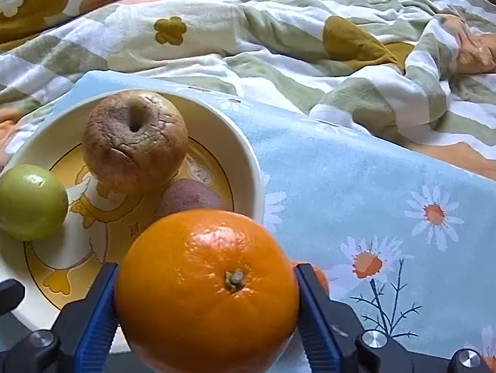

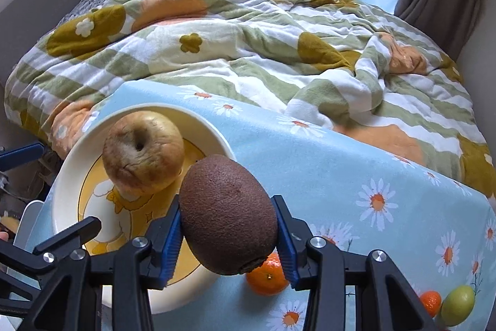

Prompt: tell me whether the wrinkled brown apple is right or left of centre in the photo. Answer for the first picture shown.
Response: Left.

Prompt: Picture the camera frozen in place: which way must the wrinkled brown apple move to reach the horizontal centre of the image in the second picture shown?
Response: Right.

